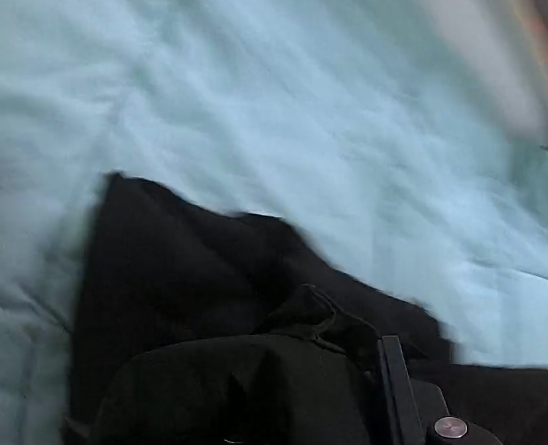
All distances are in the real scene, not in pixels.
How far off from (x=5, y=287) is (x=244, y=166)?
232 mm

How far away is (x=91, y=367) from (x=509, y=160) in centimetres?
90.3

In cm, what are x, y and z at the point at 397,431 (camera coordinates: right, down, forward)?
(2.5, 4.5, 7.7)

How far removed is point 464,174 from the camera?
709 mm

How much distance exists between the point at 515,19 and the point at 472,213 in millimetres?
385

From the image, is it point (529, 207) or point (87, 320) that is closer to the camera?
point (87, 320)

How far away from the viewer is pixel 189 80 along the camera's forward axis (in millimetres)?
346

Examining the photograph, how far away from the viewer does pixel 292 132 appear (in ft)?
1.414

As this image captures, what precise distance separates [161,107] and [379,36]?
0.389m

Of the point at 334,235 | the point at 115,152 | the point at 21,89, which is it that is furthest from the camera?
the point at 334,235

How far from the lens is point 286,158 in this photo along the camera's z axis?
0.416m

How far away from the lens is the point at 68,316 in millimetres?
242

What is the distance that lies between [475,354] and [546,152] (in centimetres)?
53.4

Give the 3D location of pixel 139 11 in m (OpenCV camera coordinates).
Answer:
(-0.125, -0.182, 0.312)

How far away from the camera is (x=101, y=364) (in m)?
0.233

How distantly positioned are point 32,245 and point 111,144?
0.096 m

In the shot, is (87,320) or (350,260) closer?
(87,320)

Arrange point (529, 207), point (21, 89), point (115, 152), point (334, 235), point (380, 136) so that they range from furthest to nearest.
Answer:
point (529, 207)
point (380, 136)
point (334, 235)
point (115, 152)
point (21, 89)

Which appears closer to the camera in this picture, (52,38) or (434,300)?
(52,38)

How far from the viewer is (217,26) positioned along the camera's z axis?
14.69 inches

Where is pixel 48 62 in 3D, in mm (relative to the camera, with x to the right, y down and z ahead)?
(-170, -115, 251)

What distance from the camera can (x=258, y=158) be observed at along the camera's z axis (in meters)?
0.388

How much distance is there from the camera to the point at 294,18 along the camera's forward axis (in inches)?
18.01
